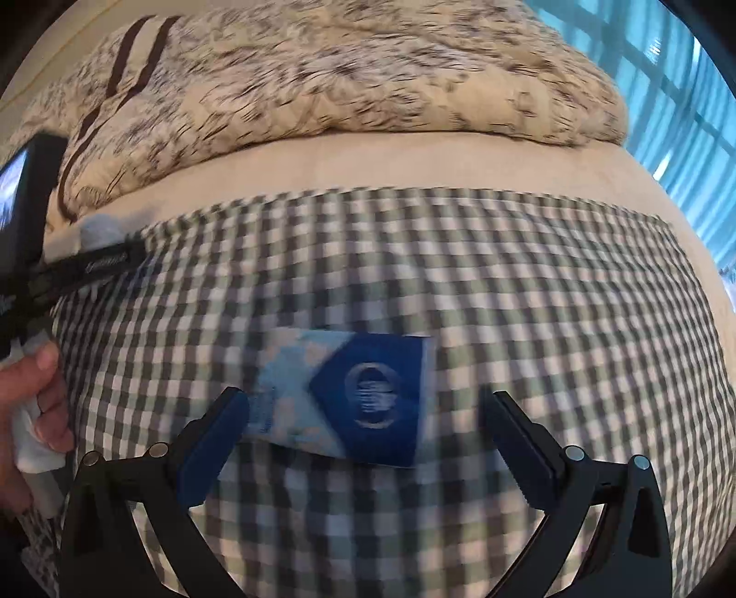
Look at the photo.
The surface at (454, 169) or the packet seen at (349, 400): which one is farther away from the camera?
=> the surface at (454, 169)
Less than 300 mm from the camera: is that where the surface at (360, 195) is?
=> yes
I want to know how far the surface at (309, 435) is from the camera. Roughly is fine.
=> 99 mm
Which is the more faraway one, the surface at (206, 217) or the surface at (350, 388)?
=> the surface at (206, 217)
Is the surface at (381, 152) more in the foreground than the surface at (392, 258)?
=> no
